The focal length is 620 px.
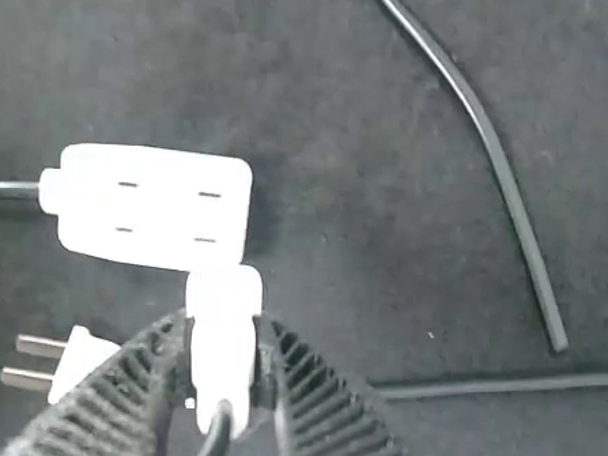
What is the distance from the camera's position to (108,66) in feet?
0.577

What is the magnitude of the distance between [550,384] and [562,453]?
0.021m

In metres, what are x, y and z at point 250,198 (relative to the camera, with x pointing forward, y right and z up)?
(0.177, -0.015, 0.009)

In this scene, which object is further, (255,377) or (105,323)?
(105,323)

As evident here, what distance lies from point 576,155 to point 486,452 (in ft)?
0.281

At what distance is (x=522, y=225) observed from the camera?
174 mm

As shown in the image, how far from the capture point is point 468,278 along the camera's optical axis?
17.6 centimetres

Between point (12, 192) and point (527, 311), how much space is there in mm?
151

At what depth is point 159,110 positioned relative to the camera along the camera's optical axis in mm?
176

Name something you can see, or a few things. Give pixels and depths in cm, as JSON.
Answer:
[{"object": "white two-prong plug", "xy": [223, 305], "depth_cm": 12.3}, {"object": "white outlet block", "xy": [151, 202], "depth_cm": 16.6}, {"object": "loose plug", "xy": [60, 360], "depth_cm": 17.9}]

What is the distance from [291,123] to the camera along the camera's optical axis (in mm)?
175

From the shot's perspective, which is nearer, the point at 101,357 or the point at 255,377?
the point at 255,377

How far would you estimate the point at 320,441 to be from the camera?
0.091m

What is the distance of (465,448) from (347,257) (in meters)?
0.064

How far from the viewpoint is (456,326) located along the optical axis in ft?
0.578

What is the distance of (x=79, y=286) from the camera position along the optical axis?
0.586 ft

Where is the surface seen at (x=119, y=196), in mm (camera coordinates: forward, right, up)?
(166, -51, 9)
